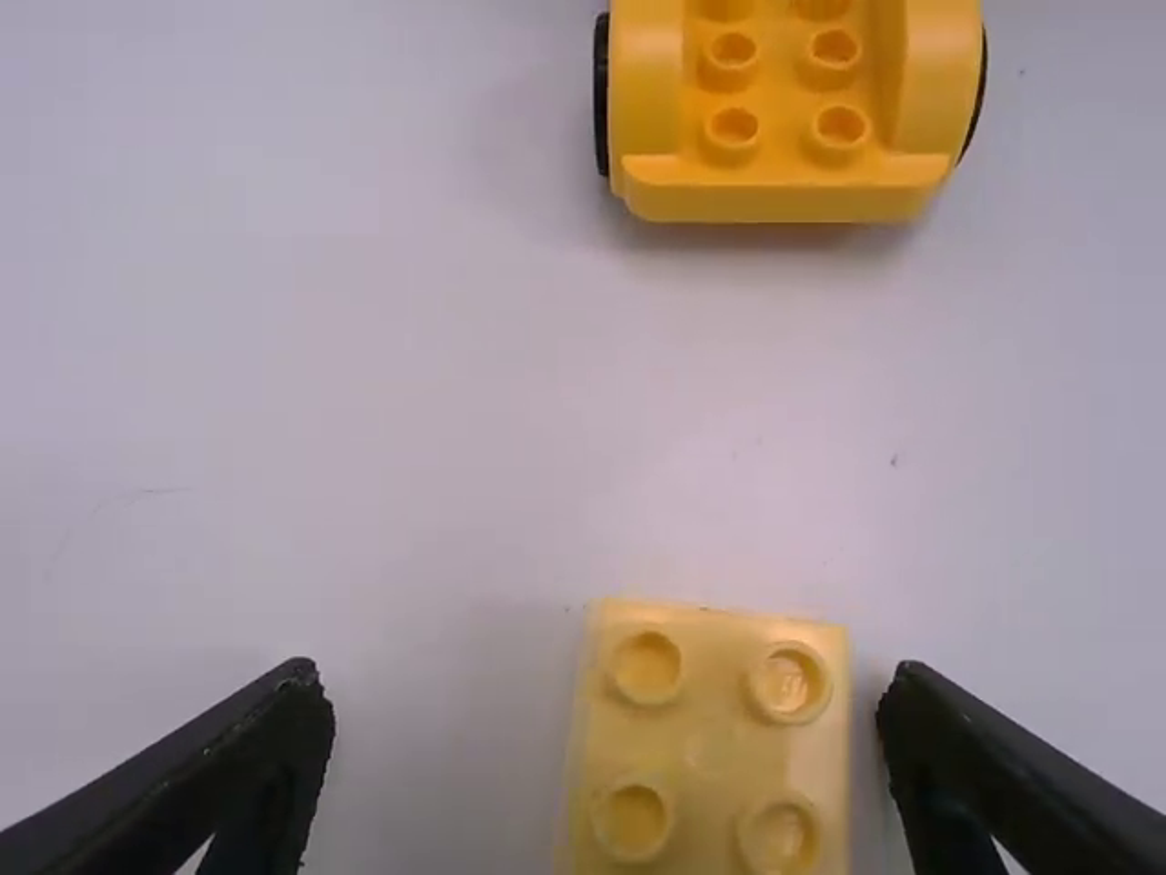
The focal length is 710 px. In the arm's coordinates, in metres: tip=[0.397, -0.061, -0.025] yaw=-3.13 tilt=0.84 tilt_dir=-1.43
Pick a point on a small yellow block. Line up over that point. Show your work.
Small yellow block: pixel (711, 739)
Going straight down, the gripper lands at: (602, 702)
Error right in the picture: about 0.014 m
Error up in the picture: about -0.005 m
Picture right, in the arm's axes = (cos(yaw), sin(yaw)) = (cos(-3.13), sin(-3.13)) = (-1.000, -0.012)
Picture up, in the arm's axes = (-sin(yaw), cos(yaw)) = (0.012, -1.000)
Move = error right * picture right + error up * picture up = 0.014 * (-1.000, -0.012) + (-0.005) * (0.012, -1.000) = (-0.014, 0.005) m
Goal = tip + move = (0.397, -0.061) + (-0.014, 0.005) = (0.383, -0.056) m
Length of the move = sqrt((-0.014)^2 + 0.005^2) = 0.015 m
Already lined up (within 0.02 m)? 0.015 < 0.02, so yes
